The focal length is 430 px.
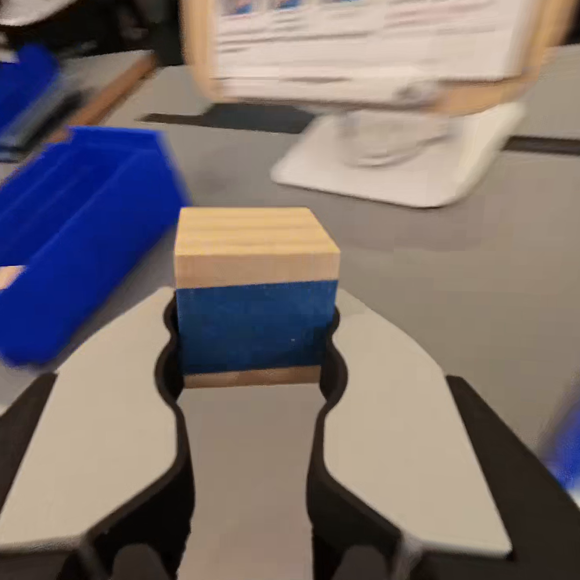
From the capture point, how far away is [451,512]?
6.5 centimetres

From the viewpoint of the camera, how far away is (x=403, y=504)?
66mm

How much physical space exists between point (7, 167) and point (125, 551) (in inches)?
37.66

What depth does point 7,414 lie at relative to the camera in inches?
2.97

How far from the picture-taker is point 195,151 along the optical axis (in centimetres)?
66.3

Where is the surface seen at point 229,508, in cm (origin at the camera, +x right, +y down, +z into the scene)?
(-4.5, 16.2, 29.9)

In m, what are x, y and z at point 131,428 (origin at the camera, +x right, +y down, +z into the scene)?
(-0.029, 0.026, 0.075)

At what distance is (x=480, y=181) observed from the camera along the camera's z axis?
0.438 meters

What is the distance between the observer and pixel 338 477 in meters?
0.069

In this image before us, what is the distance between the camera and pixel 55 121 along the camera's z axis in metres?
0.876

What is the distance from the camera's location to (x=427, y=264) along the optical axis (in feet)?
1.286

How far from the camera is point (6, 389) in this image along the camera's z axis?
451 millimetres

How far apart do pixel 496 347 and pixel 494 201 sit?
0.512ft

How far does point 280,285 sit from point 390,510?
5.6 cm

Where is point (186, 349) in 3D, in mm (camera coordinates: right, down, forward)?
(-27, 16, 107)
